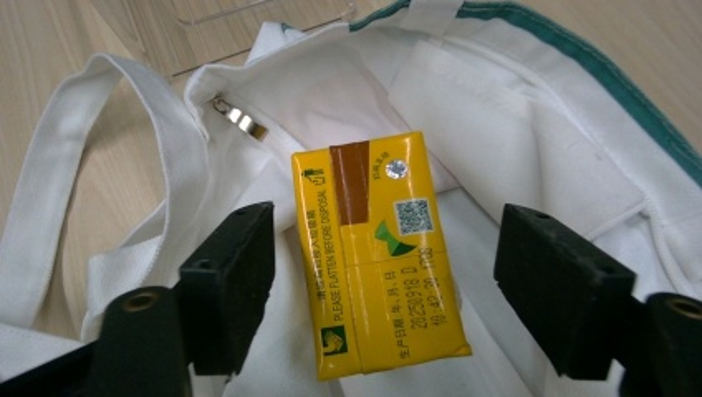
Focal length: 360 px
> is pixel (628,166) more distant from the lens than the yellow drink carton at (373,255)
yes
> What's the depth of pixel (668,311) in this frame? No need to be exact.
around 0.06 m
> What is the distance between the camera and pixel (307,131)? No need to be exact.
around 0.21 m
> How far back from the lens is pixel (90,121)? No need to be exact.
around 0.21 m
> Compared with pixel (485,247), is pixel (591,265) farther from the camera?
no
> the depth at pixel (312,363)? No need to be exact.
around 0.17 m
